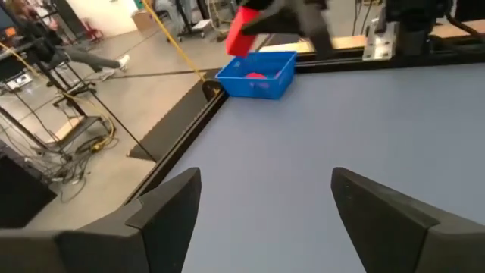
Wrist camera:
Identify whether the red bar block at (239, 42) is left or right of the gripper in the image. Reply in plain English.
I'm going with left.
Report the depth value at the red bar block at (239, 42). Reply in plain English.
0.32 meters, roughly.
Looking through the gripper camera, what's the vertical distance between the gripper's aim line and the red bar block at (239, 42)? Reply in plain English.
Should be 0.06 meters up.
